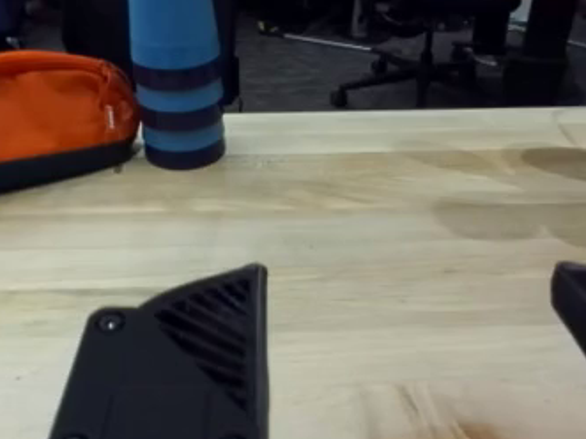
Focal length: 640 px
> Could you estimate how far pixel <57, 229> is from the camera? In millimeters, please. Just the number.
466
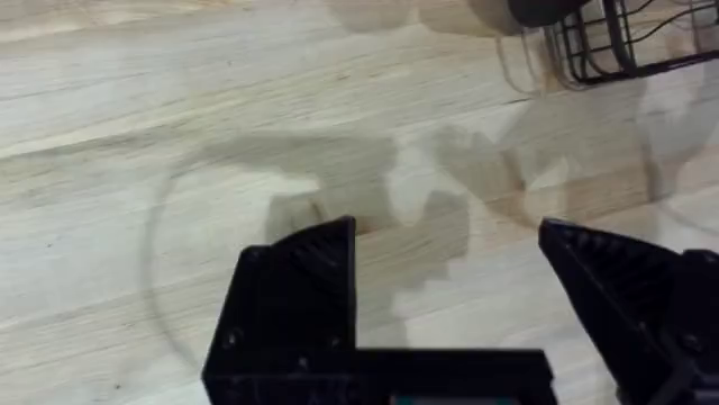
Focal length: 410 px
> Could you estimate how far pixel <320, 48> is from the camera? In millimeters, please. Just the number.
382
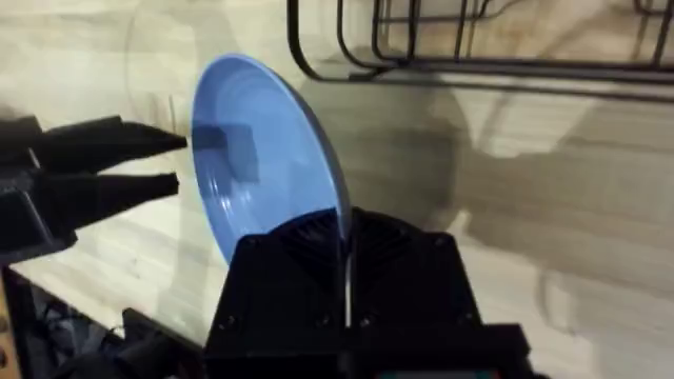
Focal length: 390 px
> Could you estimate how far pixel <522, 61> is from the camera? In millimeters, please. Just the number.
263
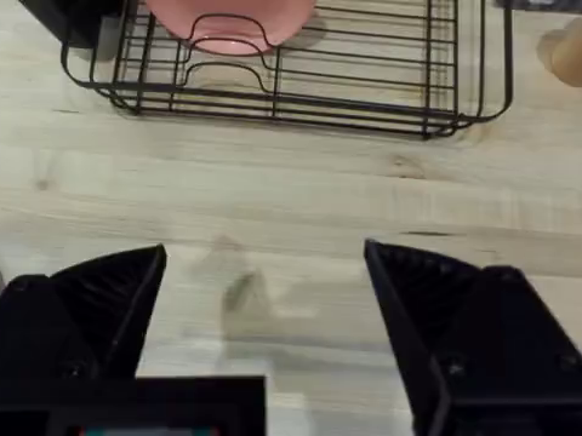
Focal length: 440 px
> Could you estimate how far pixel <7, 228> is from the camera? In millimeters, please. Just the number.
438
